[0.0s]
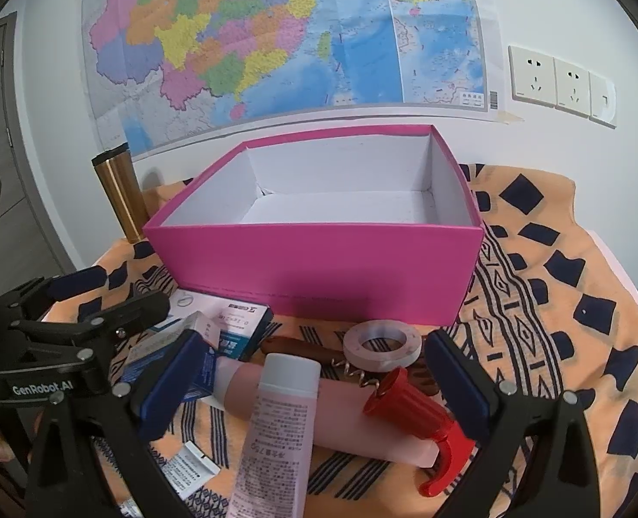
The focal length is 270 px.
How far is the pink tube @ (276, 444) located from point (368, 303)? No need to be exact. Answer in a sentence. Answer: The real-world distance between the pink tube @ (276, 444) and point (368, 303) is approximately 13 centimeters.
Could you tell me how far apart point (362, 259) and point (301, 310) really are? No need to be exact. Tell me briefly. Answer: Point (362, 259) and point (301, 310) sit about 9 centimeters from each other.
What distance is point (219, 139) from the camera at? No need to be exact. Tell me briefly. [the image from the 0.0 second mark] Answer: Along the camera's viewing axis, point (219, 139) is 46 centimeters out.
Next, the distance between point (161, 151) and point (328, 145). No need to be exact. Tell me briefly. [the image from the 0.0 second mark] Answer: Point (161, 151) and point (328, 145) sit about 41 centimeters from each other.
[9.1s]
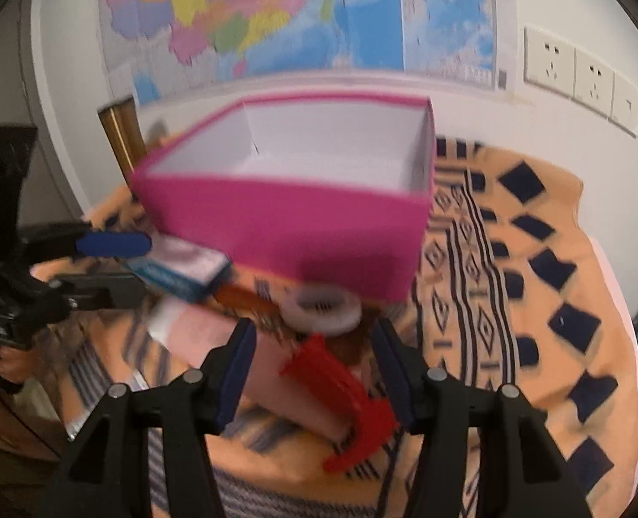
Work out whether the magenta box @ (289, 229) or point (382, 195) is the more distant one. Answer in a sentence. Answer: Out of the magenta box @ (289, 229) and point (382, 195), the one further from the camera is the magenta box @ (289, 229).
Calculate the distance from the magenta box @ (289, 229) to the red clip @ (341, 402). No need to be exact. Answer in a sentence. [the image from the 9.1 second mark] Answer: The vector from the magenta box @ (289, 229) to the red clip @ (341, 402) has a length of 13 centimeters.
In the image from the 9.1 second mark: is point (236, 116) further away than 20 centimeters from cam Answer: yes
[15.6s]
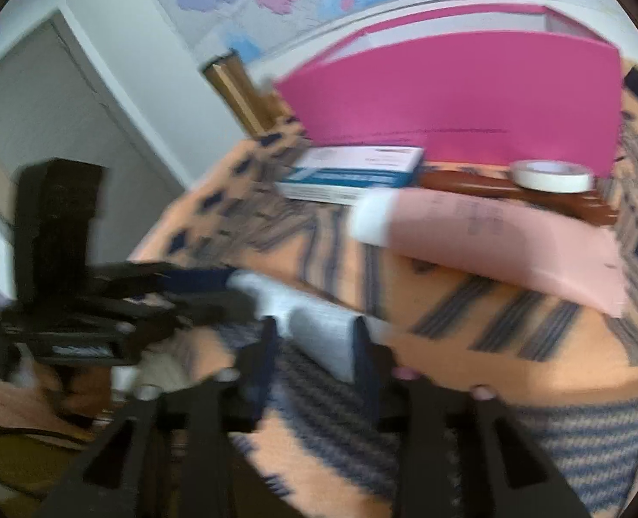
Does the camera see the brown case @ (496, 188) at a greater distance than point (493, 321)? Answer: yes
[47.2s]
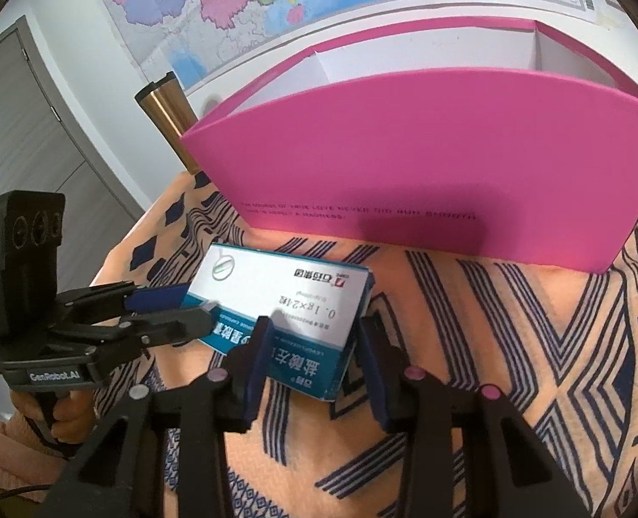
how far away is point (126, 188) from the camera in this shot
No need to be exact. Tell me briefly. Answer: The distance between the lens and point (126, 188) is 112 centimeters.
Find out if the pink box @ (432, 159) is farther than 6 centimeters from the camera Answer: yes
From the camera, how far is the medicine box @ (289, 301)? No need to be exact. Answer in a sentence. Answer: In this image, the depth of the medicine box @ (289, 301) is roughly 12 centimeters.
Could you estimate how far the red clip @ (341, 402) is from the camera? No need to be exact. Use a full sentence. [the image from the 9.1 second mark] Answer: The camera's distance to the red clip @ (341, 402) comes out to 14 centimeters.
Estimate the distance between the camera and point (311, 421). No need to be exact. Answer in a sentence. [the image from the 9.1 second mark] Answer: From where the picture was taken, point (311, 421) is about 15 centimeters away.
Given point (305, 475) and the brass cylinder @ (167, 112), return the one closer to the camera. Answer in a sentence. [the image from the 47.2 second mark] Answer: Of point (305, 475) and the brass cylinder @ (167, 112), the one in front from the camera's view is point (305, 475).
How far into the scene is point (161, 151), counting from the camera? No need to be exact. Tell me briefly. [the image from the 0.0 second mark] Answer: The camera's distance to point (161, 151) comes out to 51 centimeters.
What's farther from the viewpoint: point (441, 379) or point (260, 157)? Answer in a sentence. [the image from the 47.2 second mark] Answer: Of point (441, 379) and point (260, 157), the more remote from the camera is point (260, 157).
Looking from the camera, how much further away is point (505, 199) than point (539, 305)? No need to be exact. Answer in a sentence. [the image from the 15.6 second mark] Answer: The depth of point (505, 199) exceeds that of point (539, 305) by 5 centimeters.
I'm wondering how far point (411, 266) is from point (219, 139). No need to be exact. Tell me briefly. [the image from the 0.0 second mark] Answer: Point (219, 139) and point (411, 266) sit about 45 centimeters from each other.
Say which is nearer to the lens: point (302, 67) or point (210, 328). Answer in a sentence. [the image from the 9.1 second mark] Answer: Looking at point (302, 67) and point (210, 328), the camera sits closer to point (210, 328).
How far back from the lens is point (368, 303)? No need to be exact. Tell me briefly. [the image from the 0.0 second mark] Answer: Point (368, 303) lies at roughly 22 centimeters from the camera.
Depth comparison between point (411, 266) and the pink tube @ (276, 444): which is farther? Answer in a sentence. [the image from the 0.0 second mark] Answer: Comparing how far point (411, 266) and the pink tube @ (276, 444) are from the camera, the farther is point (411, 266).
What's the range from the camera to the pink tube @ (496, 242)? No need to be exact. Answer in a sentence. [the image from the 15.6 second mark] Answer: From where the picture was taken, the pink tube @ (496, 242) is about 11 centimeters away.
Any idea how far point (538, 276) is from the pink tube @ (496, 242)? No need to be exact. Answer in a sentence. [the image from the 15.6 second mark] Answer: The estimated distance from the pink tube @ (496, 242) to point (538, 276) is 3 centimeters.
